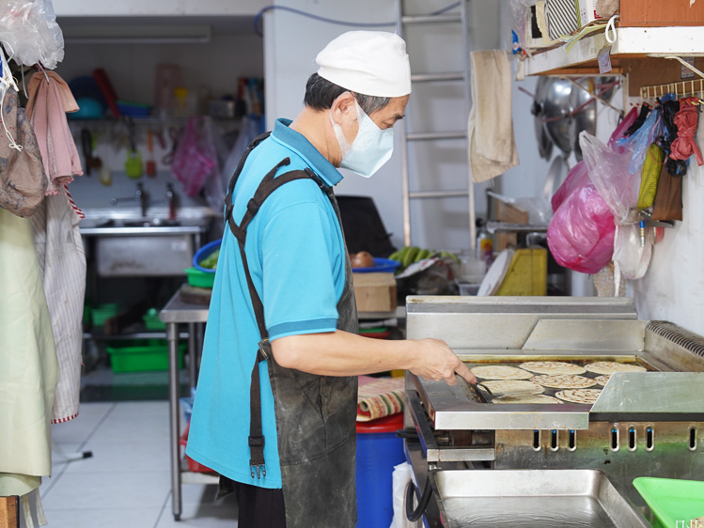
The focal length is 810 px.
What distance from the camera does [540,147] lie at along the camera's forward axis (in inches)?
141

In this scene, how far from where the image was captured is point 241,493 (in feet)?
5.33

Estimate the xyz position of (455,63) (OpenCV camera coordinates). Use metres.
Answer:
(0.59, -1.14, 4.60)

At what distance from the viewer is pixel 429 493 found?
1.47 m

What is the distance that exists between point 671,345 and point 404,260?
1.95m

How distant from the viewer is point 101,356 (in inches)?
227

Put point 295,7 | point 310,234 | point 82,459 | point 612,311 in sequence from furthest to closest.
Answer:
point 295,7 → point 82,459 → point 612,311 → point 310,234

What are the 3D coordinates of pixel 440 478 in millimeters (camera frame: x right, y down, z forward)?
(159, 385, 1456)

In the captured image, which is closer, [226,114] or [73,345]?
[73,345]

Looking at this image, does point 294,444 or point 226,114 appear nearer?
point 294,444

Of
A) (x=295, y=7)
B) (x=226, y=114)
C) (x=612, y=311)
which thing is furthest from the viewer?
(x=226, y=114)

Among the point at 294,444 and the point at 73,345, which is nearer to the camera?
the point at 294,444

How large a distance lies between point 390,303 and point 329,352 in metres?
1.62

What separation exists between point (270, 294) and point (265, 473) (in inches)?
15.6

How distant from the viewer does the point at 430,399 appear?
1.57 meters

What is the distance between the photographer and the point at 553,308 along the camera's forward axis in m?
2.12

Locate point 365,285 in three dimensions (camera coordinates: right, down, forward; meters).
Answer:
(0.05, 0.08, 2.95)

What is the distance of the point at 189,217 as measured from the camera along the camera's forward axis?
6.14 metres

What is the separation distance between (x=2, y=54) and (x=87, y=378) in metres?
3.61

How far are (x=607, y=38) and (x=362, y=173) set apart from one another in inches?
21.2

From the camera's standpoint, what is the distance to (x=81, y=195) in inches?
245

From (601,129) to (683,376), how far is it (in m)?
1.43

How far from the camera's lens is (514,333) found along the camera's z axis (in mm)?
2072
